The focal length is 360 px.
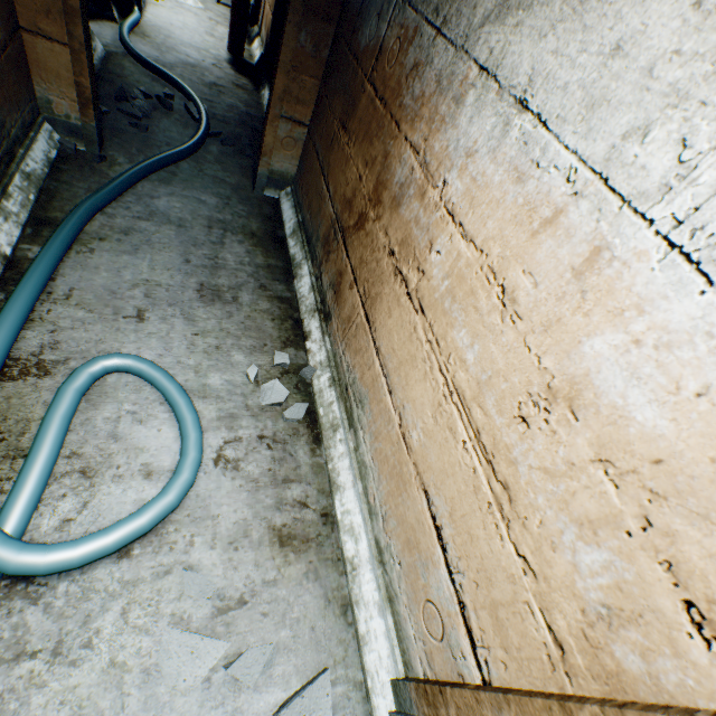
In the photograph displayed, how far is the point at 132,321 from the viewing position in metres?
1.92

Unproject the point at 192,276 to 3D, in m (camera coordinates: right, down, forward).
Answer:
(-1.05, -0.51, 2.27)

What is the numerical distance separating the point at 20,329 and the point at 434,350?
1.81 metres

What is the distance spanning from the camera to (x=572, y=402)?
2.65ft

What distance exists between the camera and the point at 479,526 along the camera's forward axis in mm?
1035

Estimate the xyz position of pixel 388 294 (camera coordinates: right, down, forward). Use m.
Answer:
(0.13, -0.28, 1.56)

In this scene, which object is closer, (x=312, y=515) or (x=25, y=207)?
(x=312, y=515)

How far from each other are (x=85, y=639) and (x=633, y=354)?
5.84 ft

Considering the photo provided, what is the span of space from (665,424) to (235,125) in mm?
4329

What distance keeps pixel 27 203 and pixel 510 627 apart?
299cm

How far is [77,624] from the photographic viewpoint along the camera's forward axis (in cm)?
119

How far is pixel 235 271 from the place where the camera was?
2.45 meters

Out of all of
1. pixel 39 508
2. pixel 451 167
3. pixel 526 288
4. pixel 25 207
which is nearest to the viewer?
pixel 526 288

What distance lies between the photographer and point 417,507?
1.30 m

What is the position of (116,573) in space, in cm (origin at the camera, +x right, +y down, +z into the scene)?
(-88, 78, 130)

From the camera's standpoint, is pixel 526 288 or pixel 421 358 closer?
pixel 526 288

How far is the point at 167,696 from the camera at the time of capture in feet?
3.85

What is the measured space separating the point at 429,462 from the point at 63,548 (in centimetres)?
124

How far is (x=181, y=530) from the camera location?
146cm

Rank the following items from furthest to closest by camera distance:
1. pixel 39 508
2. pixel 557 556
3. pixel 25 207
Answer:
pixel 25 207 → pixel 39 508 → pixel 557 556

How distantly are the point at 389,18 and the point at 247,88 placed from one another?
3498 millimetres

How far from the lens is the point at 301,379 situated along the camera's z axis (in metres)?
2.13
